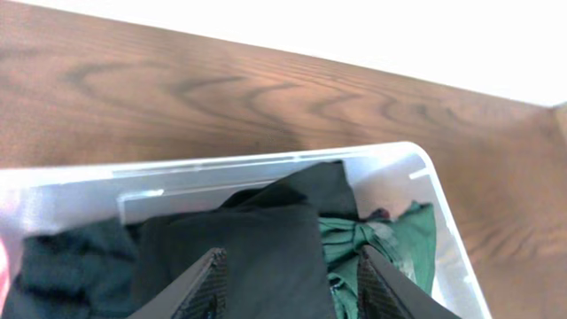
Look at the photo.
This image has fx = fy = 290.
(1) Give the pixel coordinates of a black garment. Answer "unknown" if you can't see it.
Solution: (257, 248)
